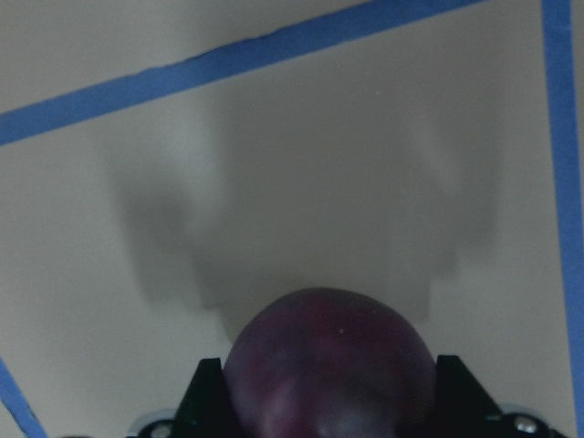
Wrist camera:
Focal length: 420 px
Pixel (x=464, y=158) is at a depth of 151 millimeters.
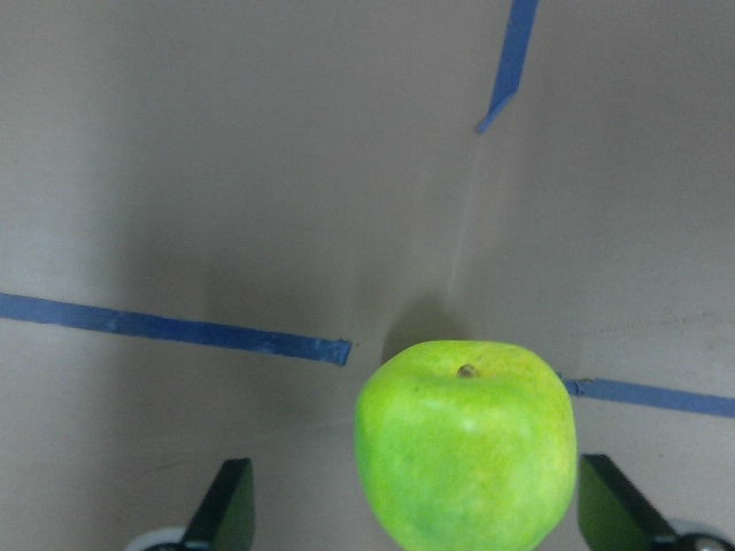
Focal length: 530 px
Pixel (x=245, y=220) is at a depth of 209 millimeters.
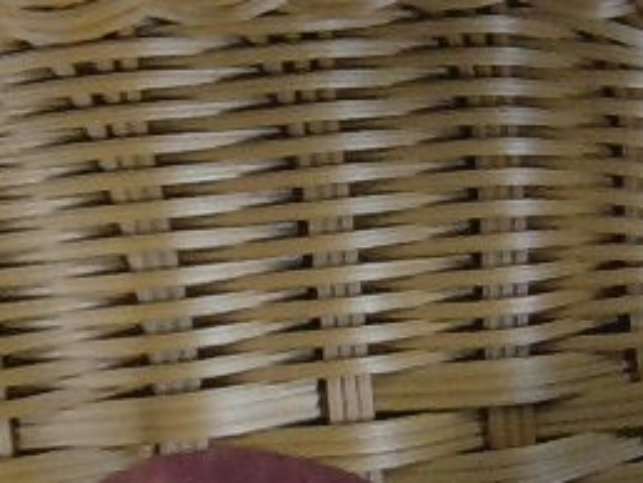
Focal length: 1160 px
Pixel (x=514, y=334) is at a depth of 222 millimeters.
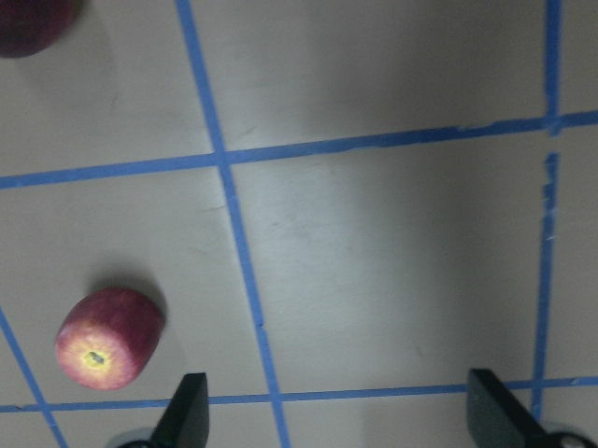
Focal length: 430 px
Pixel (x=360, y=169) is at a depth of 322 millimeters.
